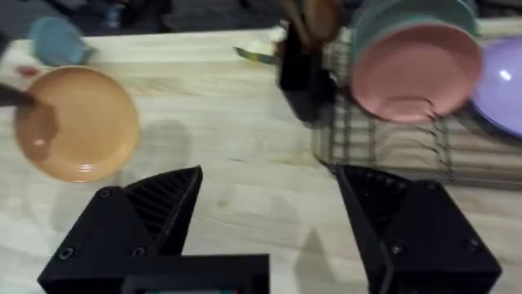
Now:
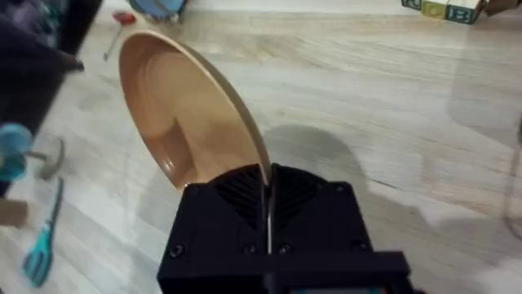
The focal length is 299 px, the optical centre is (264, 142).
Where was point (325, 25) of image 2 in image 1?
[194, 69]
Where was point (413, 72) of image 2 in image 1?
[247, 92]
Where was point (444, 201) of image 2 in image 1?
[267, 162]
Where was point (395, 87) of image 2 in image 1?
[237, 102]
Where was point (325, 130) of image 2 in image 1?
[198, 134]
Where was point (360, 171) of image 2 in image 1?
[220, 155]
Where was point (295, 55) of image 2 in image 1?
[175, 89]
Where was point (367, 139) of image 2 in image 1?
[223, 135]
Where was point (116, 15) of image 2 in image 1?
[18, 69]
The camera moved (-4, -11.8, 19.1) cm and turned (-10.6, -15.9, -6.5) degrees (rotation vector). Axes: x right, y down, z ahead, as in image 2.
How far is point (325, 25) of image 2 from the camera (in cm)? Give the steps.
In image 1: (194, 69)
Lens distortion: small
Corrected for the turn = (194, 69) rotated by (10.6, 15.9, 6.5) degrees = (289, 6)
Disparity in x = 289 - 325 = -36 px
Pixels from centre = 289 - 264 = 25 px
Depth = (focal length × move right - pixels from centre × move ahead) / disparity = (299 × (-4) - 25 × 19.1) / (-36) = (-1196 - 477.5) / (-36) = -1673.5 / (-36) = 46.5 cm
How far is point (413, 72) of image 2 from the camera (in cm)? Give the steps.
In image 1: (247, 92)
Lens distortion: small
Corrected for the turn = (247, 92) rotated by (10.6, 15.9, 6.5) degrees = (342, 33)
Disparity in x = 342 - 413 = -71 px
Pixels from centre = 342 - 264 = 78 px
Depth = (focal length × move right - pixels from centre × move ahead) / disparity = (299 × (-4) - 78 × 19.1) / (-71) = (-1196 - 1489.8) / (-71) = -2685.8 / (-71) = 37.8 cm
